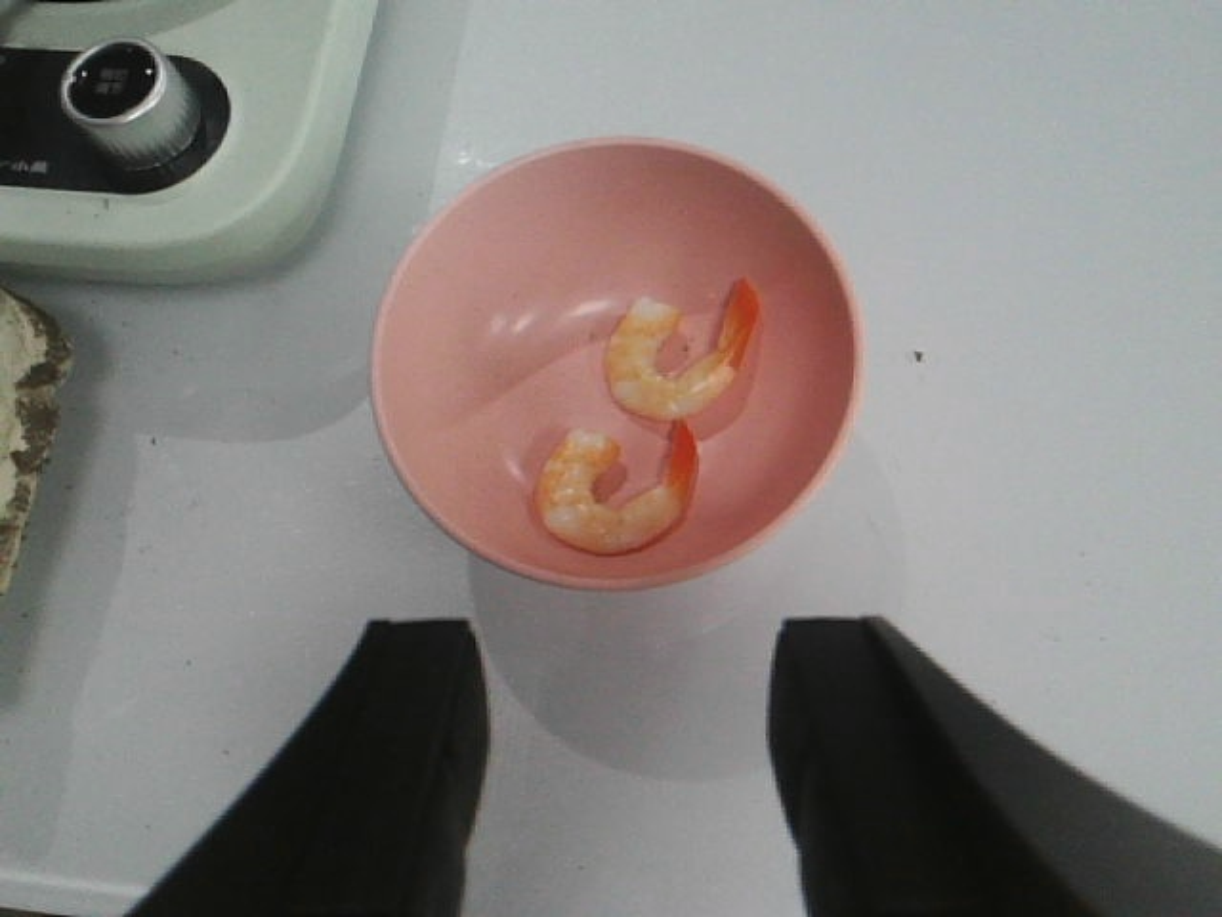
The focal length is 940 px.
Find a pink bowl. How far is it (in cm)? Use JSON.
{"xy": [506, 297], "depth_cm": 29.9}
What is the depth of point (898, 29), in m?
0.36
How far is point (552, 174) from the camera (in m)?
0.28
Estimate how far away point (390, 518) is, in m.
0.31
